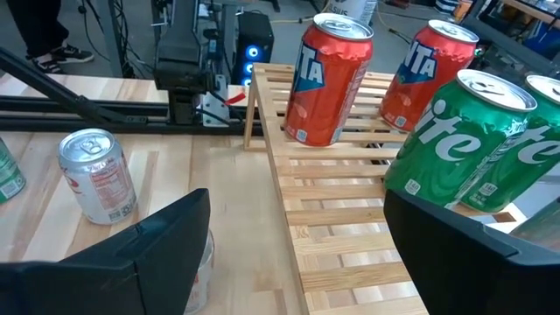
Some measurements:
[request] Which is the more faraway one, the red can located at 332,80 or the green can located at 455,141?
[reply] The red can.
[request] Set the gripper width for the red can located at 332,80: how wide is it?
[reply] 65 millimetres.
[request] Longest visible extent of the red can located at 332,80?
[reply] 133 millimetres.
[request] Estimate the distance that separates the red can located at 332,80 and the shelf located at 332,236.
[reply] 138 millimetres.
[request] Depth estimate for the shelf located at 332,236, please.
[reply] 235 millimetres.
